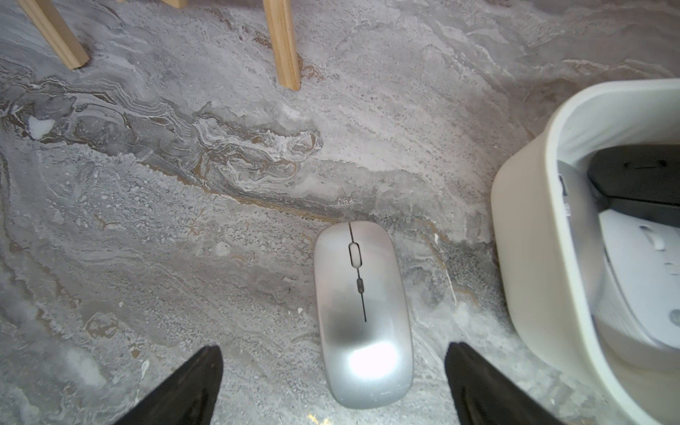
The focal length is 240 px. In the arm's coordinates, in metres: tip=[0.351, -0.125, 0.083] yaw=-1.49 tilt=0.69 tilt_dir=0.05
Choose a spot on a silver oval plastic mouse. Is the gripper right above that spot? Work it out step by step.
Silver oval plastic mouse: pixel (367, 347)
Spot straight below the gripper: (332, 326)
Offset right in the picture ≈ 0.020 m
Offset up in the picture ≈ -0.012 m
Picture right, in the arm's axes = (cos(yaw), sin(yaw)) = (cos(-1.49), sin(-1.49)) = (0.081, -0.997)
Picture up, in the arm's axes = (-sin(yaw), cos(yaw)) = (0.997, 0.081)
Move = offset right × picture right + offset up × picture up = 0.020 × (0.081, -0.997) + (-0.012) × (0.997, 0.081) = (-0.010, -0.021) m
New position = tip + move = (0.351, -0.125) + (-0.010, -0.021) = (0.341, -0.146) m
Length of the move = √((-0.010)² + (-0.021)²) = 0.023 m
Lined up (within 0.02 m)? 0.023 ≥ 0.02, so no
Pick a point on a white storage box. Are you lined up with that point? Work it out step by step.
White storage box: pixel (553, 309)
Spot straight below the gripper: (332, 326)
Offset right in the picture ≈ 0.109 m
Offset up in the picture ≈ 0.011 m
Picture right, in the arm's axes = (cos(yaw), sin(yaw)) = (cos(-1.49), sin(-1.49)) = (0.081, -0.997)
Picture up, in the arm's axes = (-sin(yaw), cos(yaw)) = (0.997, 0.081)
Move = offset right × picture right + offset up × picture up = 0.109 × (0.081, -0.997) + 0.011 × (0.997, 0.081) = (0.020, -0.108) m
New position = tip + move = (0.351, -0.125) + (0.020, -0.108) = (0.371, -0.233) m
Length of the move = √(0.020² + (-0.108)²) = 0.110 m
Lined up (within 0.02 m)? 0.110 ≥ 0.02, so no
